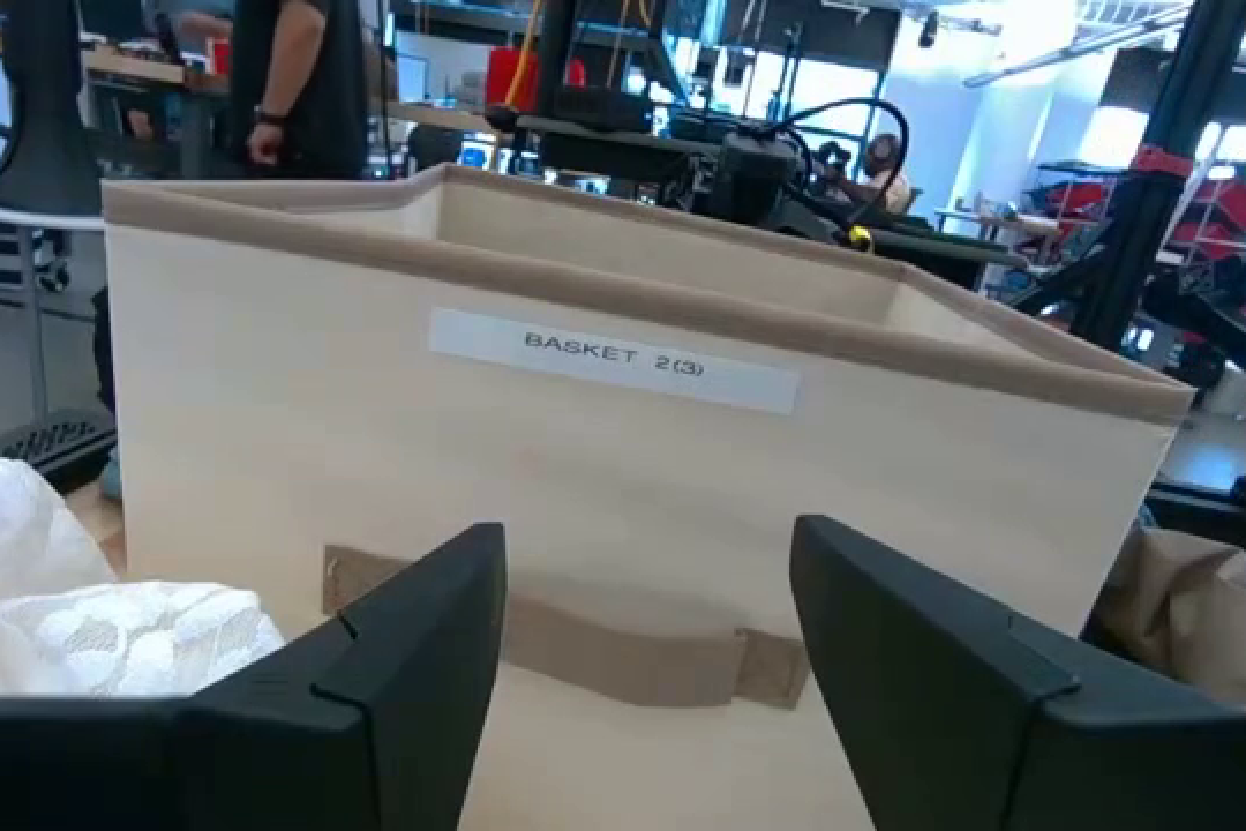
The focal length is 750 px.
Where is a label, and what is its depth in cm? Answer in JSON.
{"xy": [612, 358], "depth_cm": 19.8}
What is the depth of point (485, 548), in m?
0.092
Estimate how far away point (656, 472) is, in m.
0.208
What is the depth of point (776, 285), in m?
0.462
